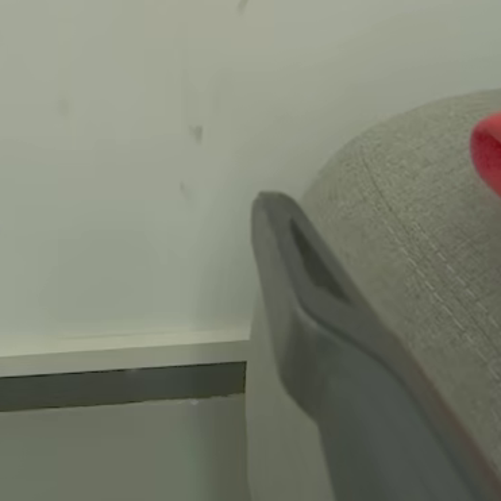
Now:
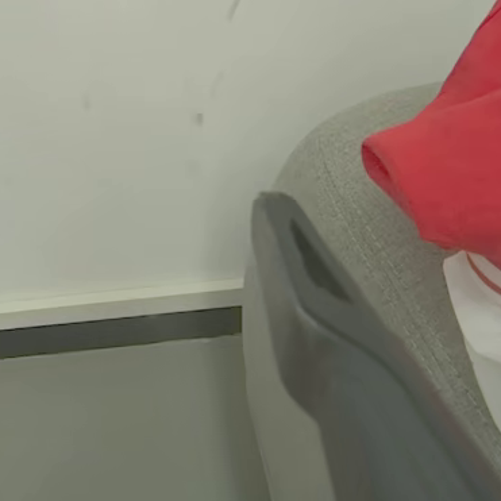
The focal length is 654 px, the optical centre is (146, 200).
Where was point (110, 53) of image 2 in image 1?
[94, 46]
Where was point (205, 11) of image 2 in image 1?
[213, 0]
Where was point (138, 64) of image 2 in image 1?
[128, 62]
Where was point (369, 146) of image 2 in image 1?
[487, 132]
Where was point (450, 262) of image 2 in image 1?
out of view
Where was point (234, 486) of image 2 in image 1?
out of view
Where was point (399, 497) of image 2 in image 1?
on the gripper
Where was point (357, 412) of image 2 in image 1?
on the gripper
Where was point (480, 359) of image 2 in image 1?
out of view
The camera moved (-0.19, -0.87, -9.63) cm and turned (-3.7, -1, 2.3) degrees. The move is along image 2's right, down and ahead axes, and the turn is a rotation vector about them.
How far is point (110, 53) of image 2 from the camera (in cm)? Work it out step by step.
In image 1: (94, 46)
Lens distortion: small
Without the rotation = (94, 46) rotated by (3.7, 1, -2.3) degrees = (98, 3)
Parallax in y = 3 - 53 = -50 px
Pixels from centre = 3 - 200 = -197 px
Depth = (focal length * move down - pixels from centre * move ahead) / parallax = (654 * (-0.87) - (-197) * (-9.63)) / (-50) = (-568.98 - 1897.11) / (-50) = -2466.09 / (-50) = 49.3 cm
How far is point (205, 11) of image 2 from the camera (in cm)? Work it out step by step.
In image 1: (213, 0)
Lens distortion: small
Without the rotation = (213, 0) rotated by (3.7, 1, -2.3) degrees = (217, -50)
Parallax in y = -50 - 11 = -61 px
Pixels from centre = -50 - 200 = -250 px
Depth = (focal length * move down - pixels from centre * move ahead) / parallax = (654 * (-0.87) - (-250) * (-9.63)) / (-61) = (-568.98 - 2407.5) / (-61) = -2976.48 / (-61) = 48.8 cm
